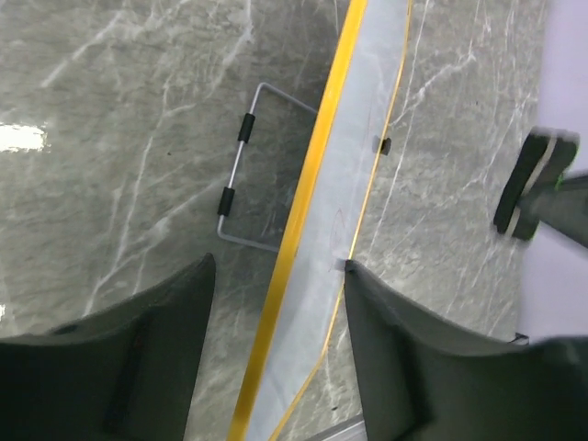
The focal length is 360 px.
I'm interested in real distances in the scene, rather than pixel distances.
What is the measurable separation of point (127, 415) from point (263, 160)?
0.299 m

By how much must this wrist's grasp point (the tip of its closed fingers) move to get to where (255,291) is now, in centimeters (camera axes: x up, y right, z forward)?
(-5.2, -3.1, 21.6)

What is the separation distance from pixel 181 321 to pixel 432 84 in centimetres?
50.3

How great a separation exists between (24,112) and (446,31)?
0.515m

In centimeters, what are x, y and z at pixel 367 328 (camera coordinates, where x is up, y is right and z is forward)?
(-3.0, 2.1, 10.1)

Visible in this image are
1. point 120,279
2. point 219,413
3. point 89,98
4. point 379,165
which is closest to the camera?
point 89,98

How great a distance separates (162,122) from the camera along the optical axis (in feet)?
0.972

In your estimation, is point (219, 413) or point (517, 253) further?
point (517, 253)

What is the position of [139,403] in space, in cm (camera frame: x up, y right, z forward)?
(-3.9, -3.3, 7.7)

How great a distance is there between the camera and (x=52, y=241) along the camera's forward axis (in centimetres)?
26.1

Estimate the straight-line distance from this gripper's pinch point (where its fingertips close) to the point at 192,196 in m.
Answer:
0.192

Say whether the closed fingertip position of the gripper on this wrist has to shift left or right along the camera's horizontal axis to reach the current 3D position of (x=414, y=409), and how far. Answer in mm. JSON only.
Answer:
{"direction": "right", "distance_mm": 28}

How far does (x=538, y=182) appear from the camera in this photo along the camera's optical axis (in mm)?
214

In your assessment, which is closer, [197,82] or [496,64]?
[197,82]

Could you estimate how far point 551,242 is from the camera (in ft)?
2.364

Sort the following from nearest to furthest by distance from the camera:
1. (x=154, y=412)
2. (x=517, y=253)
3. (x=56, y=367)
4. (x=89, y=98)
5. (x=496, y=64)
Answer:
(x=56, y=367), (x=154, y=412), (x=89, y=98), (x=496, y=64), (x=517, y=253)

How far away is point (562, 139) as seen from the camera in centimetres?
20.7

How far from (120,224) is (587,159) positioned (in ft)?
2.637

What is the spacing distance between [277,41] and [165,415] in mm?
345

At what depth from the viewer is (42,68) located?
0.247m

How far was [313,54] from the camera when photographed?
1.234 ft

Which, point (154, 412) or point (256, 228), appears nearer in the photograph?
point (154, 412)

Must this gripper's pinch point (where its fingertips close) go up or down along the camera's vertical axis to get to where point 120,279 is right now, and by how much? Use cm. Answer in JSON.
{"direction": "down", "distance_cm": 2.9}

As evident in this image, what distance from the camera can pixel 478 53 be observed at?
1.823 ft

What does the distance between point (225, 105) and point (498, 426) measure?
32.3 centimetres

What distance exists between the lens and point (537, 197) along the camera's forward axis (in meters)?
0.212

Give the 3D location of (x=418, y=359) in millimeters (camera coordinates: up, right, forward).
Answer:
(-23, 22, 61)
